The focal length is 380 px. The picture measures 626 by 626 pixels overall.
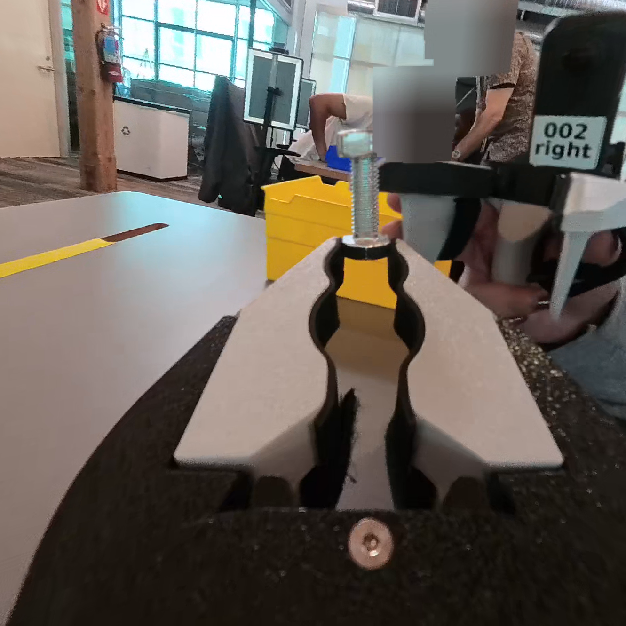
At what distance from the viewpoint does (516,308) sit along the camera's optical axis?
0.690 ft

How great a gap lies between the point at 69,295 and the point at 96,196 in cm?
38.9

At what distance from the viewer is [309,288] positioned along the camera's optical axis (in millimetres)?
106

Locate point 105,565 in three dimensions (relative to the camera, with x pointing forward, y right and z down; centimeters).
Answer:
(5.9, -2.7, 3.3)

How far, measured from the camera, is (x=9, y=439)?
8.40 inches

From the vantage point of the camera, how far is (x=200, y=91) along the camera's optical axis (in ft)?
16.429

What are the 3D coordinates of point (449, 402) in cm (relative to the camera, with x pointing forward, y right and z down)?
(7.2, 2.7, 1.7)

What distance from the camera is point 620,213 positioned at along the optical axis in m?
0.113

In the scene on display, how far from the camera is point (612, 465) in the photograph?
0.059 meters

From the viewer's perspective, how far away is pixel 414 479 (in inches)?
8.22

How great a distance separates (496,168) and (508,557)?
19.3 centimetres

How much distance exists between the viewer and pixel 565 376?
0.074m

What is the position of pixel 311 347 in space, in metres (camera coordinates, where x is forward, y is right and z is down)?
(0.087, 0.001, 0.007)

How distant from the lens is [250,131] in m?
2.169

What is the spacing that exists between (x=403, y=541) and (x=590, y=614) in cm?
2.2

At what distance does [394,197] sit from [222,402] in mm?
147
